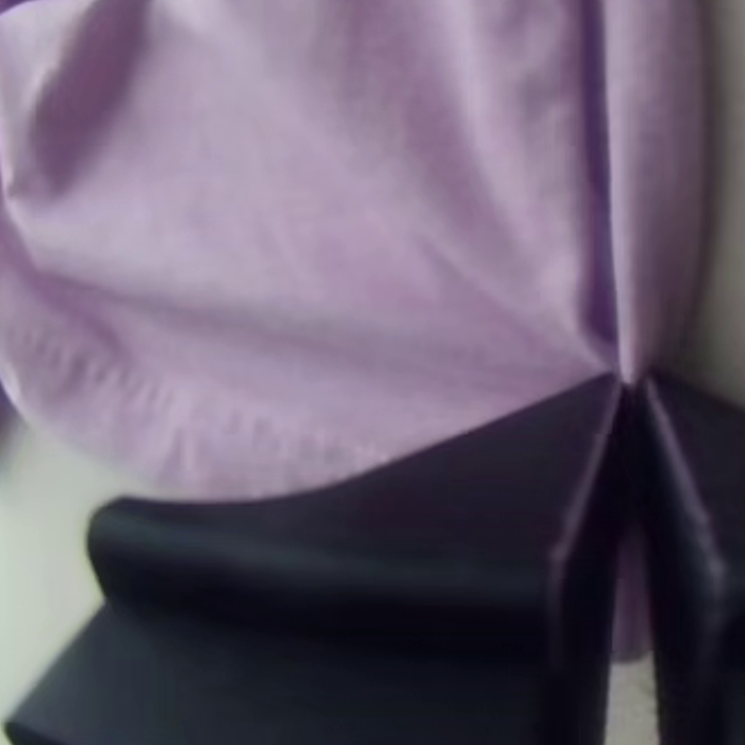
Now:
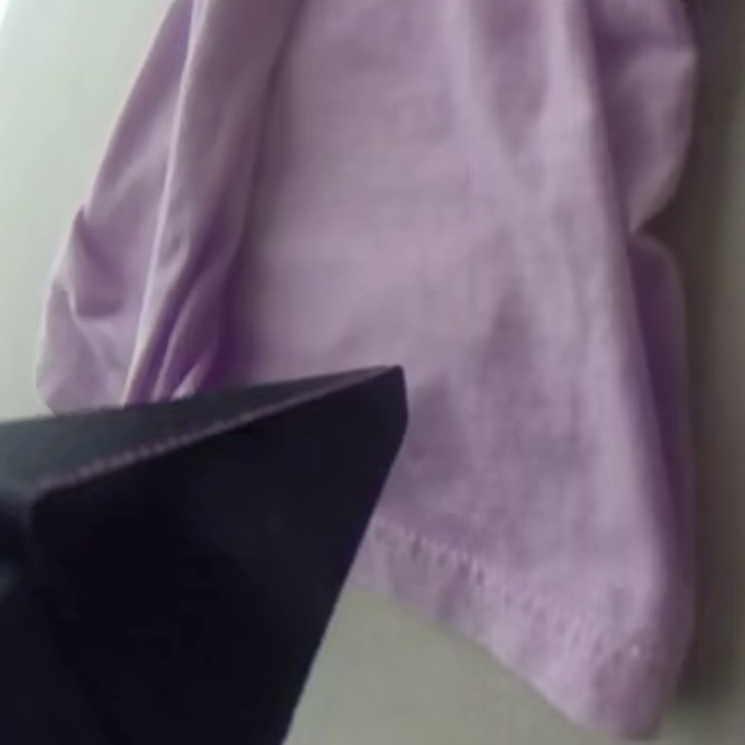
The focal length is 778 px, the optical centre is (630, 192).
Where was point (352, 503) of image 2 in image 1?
on the gripper
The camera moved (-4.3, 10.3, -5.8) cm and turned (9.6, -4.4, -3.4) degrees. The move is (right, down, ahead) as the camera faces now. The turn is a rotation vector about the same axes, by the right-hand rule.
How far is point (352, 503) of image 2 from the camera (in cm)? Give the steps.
Same point in image 1: it moves with the camera, so can't triangulate
Estimated depth ≈ 8.9 cm
